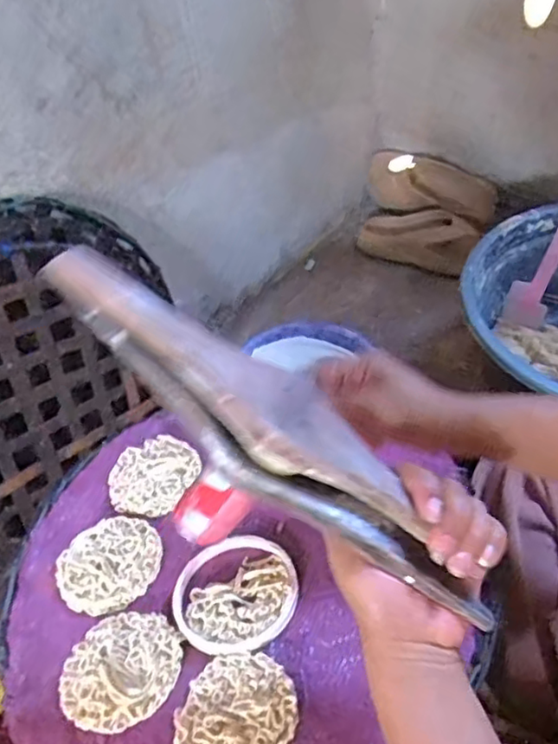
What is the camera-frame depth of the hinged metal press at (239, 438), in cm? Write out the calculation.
Edge pixels: (40, 271), (493, 624)
Real size across the view ≈ 29.5 cm
Apparent size = √((493 − 40)² + (624 − 271)²) = 574 px
Focal length ≈ 640 px
Distance = focal length × real size / apparent size = 640 × 29.5 / 574 = 32.9 cm
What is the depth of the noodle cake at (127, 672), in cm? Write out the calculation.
Edge pixels: (60, 672), (180, 672)
Real size across the view ≈ 8.1 cm
Apparent size = 180 − 60 = 120 px
Distance = focal length × real size / apparent size = 640 × 8.1 / 120 = 43.2 cm
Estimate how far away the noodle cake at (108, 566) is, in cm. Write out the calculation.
Edge pixels: (55, 566), (160, 566)
Real size across the view ≈ 8.1 cm
Apparent size = 160 − 55 = 105 px
Distance = focal length × real size / apparent size = 640 × 8.1 / 105 = 49.4 cm
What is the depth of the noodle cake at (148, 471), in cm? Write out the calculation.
Edge pixels: (107, 476), (198, 476)
Real size across the view ≈ 7.8 cm
Apparent size = 198 − 107 = 91 px
Distance = focal length × real size / apparent size = 640 × 7.8 / 91 = 54.9 cm
